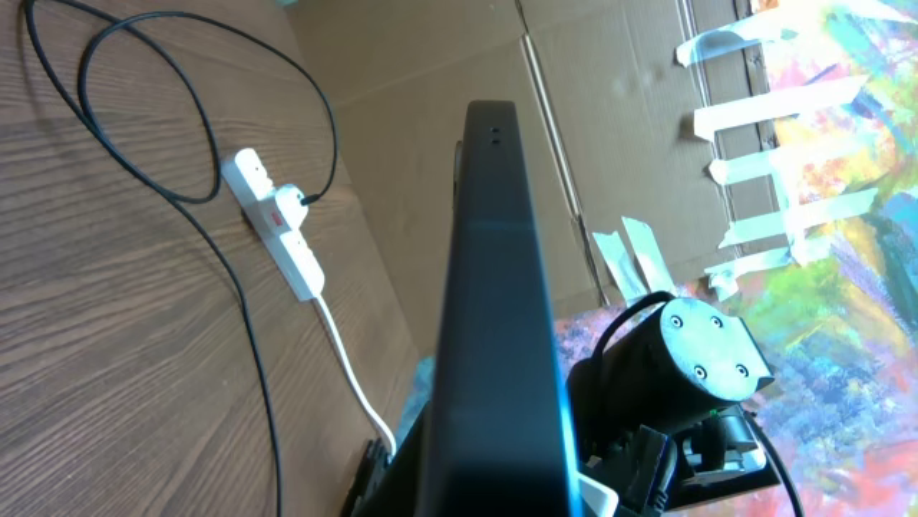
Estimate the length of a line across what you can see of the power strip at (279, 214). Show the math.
Actual size ≈ 20.0 cm
Opposite edges: (241, 151), (323, 284)
Apparent size = √((323 - 241)² + (284 - 151)²) = 156 px
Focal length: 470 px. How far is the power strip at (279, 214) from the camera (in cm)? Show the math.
Distance = focal length × actual size / apparent size = 470 × 20.0 / 156 = 60.3 cm
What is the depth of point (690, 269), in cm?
102.5
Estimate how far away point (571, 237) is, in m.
1.02
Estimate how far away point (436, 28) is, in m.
0.92
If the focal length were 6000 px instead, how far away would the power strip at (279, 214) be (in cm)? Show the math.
Distance = focal length × actual size / apparent size = 6000 × 20.0 / 156 = 769.2 cm
